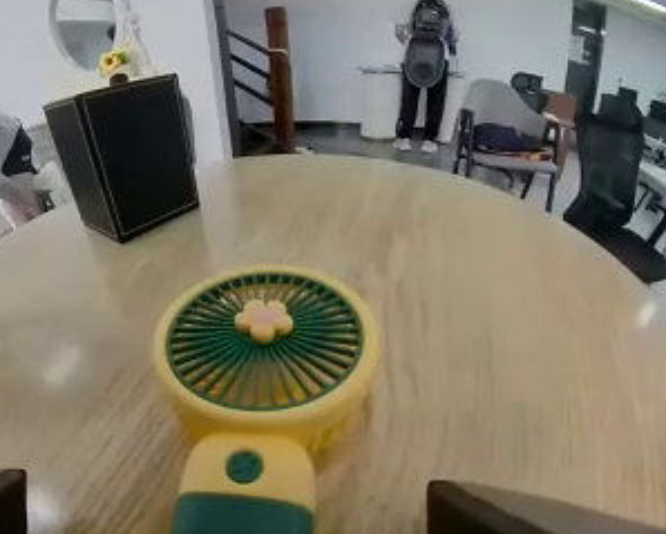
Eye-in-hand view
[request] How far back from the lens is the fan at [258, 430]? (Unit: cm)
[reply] 9.4 cm.
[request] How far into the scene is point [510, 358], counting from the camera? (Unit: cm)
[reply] 16.1 cm.
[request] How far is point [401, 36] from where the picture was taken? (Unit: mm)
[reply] 2924 mm.
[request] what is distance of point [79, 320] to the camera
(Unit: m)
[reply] 0.159 m.
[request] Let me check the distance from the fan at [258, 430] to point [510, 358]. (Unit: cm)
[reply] 12.6 cm.
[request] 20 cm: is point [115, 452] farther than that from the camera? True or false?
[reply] False.
